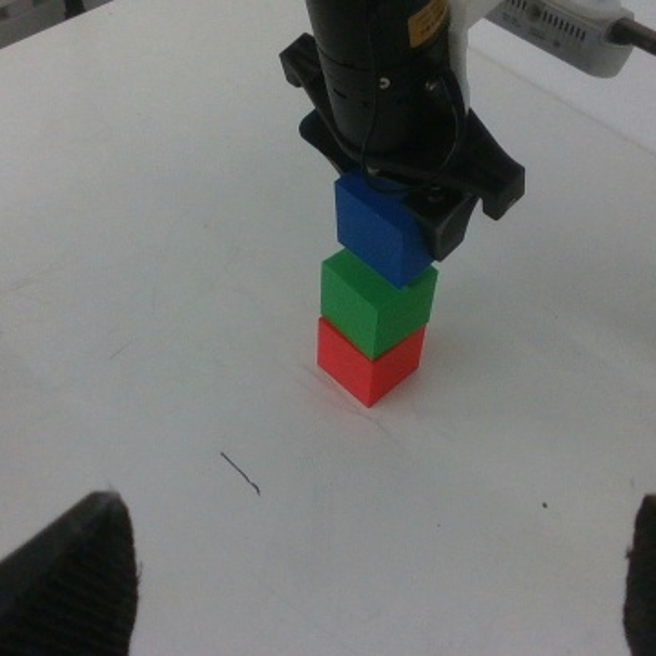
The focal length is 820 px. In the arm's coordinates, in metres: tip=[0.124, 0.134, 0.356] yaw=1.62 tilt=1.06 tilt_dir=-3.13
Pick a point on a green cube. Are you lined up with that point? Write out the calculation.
Green cube: at (374, 310)
Where the gripper would land if it went straight down: below the picture
Error right in the picture ≈ 0.025 m
Error up in the picture ≈ 0.254 m
Picture right, in the arm's axes = (cos(yaw), sin(yaw)) = (cos(1.62), sin(1.62)) = (-0.049, 0.999)
Picture up, in the arm's axes = (-sin(yaw), cos(yaw)) = (-0.999, -0.049)
Move = error right × picture right + error up × picture up = 0.025 × (-0.049, 0.999) + 0.254 × (-0.999, -0.049) = (-0.255, 0.013) m
Target = tip + move = (0.124, 0.134) + (-0.255, 0.013) = (-0.131, 0.147) m
Distance to move = √((-0.255)² + 0.013²) = 0.255 m
Lined up (within 0.02 m)? 0.255 ≥ 0.02, so no
